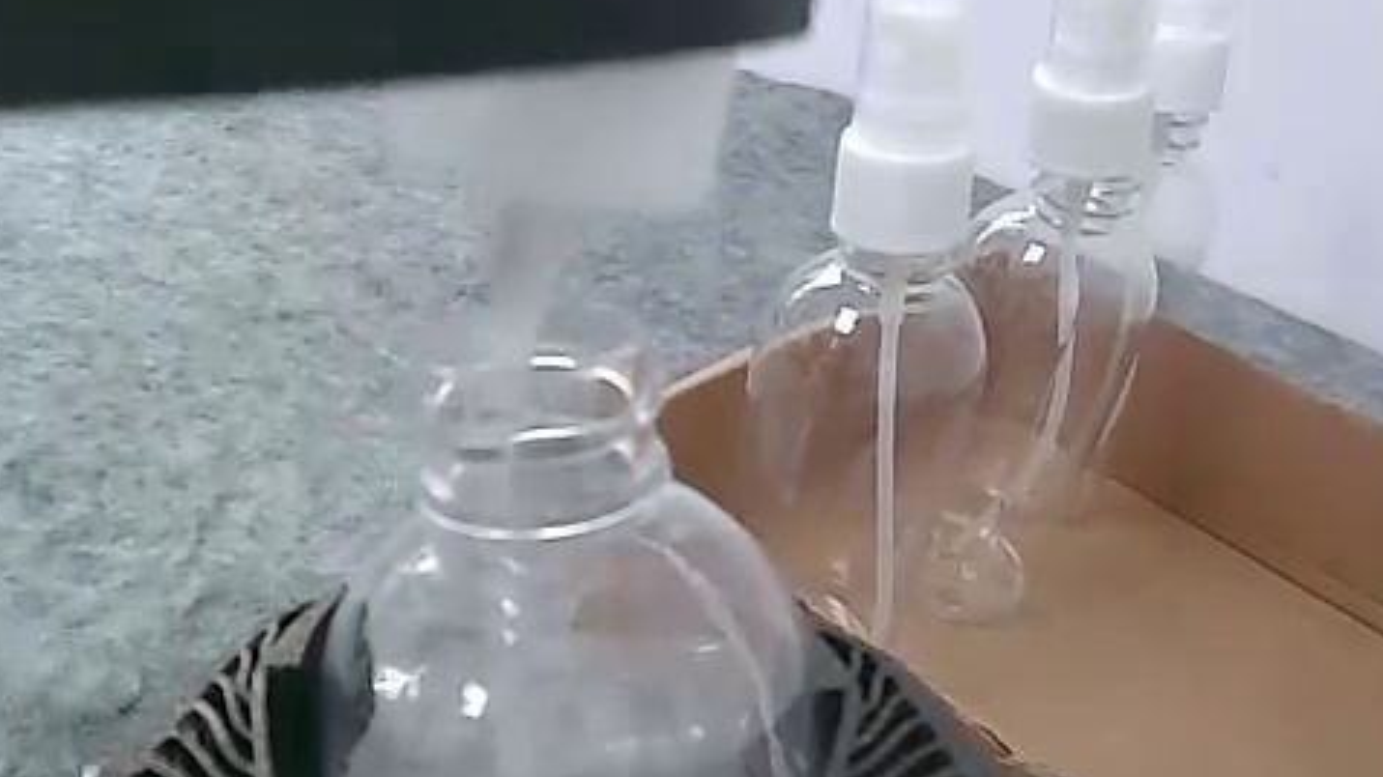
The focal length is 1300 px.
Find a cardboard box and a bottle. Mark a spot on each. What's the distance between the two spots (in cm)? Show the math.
Cardboard box: at (1242, 703), depth ≈ 29.6 cm
Bottle: at (903, 169), depth ≈ 21.1 cm
Offset in the image plane ≈ 14.4 cm
Depth offset = 29.6 - 21.1 = 8.5 cm
Straight-line distance = √(offset in the image plane² + depth offset²) = √(14.4² + 8.5²) = 16.7 cm
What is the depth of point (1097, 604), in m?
0.317
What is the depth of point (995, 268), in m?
0.271
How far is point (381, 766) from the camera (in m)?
0.117
